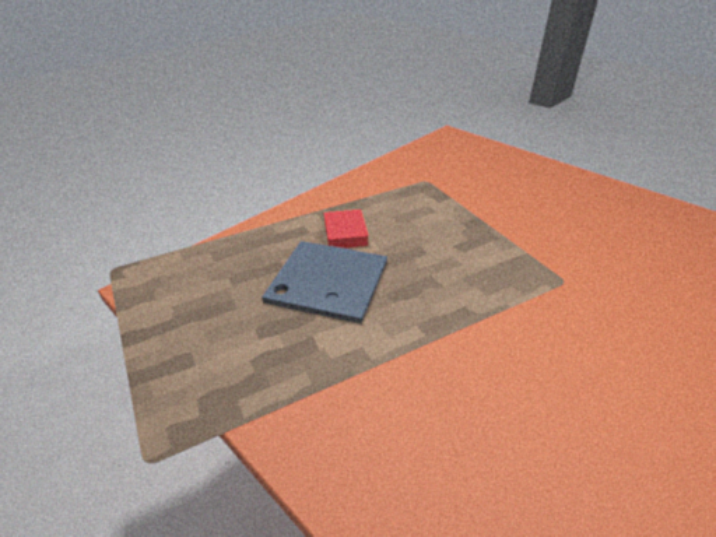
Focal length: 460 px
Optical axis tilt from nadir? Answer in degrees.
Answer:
51 degrees
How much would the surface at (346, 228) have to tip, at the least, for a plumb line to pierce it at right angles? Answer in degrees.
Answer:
0 degrees
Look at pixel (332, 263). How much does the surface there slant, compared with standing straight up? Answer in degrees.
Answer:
90 degrees
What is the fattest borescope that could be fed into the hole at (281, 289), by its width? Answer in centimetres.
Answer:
2.6 centimetres
